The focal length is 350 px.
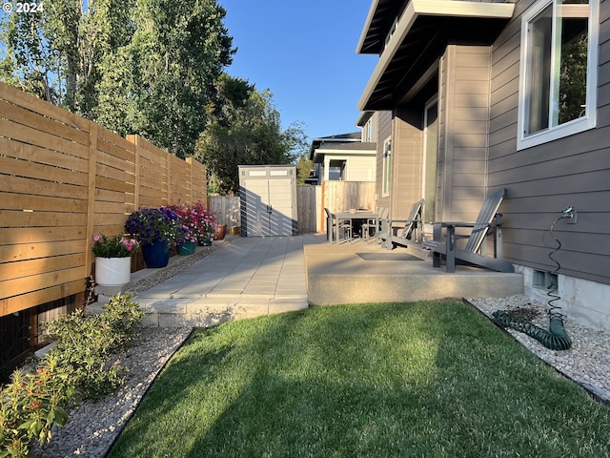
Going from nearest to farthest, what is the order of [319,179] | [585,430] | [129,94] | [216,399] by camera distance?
[585,430]
[216,399]
[129,94]
[319,179]

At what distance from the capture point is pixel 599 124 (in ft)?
8.77

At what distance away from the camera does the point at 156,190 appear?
5.70m

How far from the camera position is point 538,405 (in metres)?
1.83

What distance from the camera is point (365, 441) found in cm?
164

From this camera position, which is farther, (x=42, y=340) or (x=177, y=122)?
(x=177, y=122)

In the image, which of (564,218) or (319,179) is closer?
(564,218)

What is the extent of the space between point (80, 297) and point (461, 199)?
14.1 ft

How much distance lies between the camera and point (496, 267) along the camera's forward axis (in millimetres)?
3682

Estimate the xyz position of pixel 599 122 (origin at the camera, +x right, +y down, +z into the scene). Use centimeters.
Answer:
(223, -80, 267)

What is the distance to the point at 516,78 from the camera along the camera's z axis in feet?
12.2

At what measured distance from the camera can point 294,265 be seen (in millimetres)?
5465

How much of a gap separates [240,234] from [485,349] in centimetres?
988

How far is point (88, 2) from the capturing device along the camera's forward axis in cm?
941

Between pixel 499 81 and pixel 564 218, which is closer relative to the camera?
pixel 564 218

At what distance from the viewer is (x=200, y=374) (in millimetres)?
2340

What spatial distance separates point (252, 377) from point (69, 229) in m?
2.25

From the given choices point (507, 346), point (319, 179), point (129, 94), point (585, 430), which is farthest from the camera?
point (319, 179)

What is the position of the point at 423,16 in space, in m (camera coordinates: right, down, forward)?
(1.31, -2.34, 3.88)

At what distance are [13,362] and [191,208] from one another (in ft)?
15.5

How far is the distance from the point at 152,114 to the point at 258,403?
905 cm

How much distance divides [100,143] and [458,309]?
4.01 metres

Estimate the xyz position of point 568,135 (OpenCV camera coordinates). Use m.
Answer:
(2.23, -0.79, 2.98)
